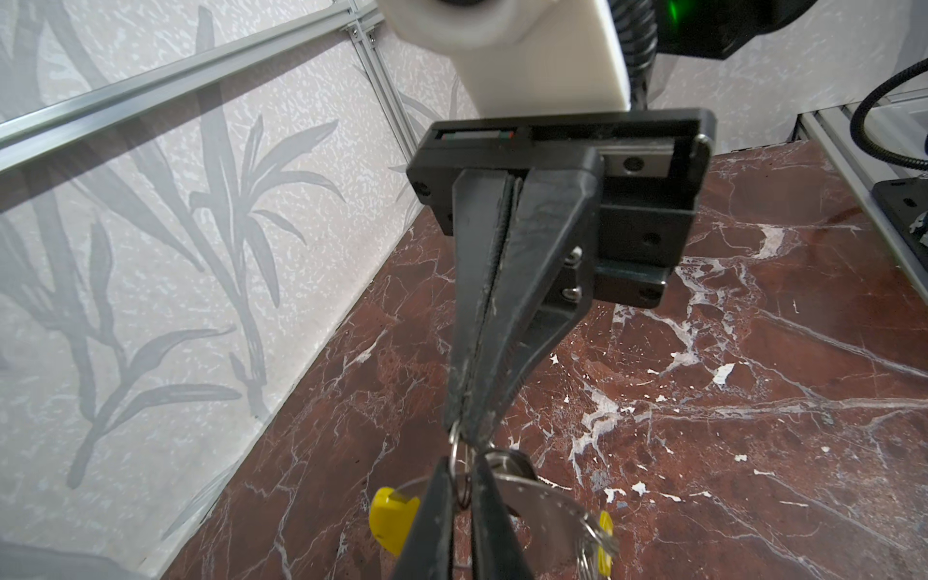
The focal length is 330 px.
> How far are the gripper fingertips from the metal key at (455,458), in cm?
0.8 cm.
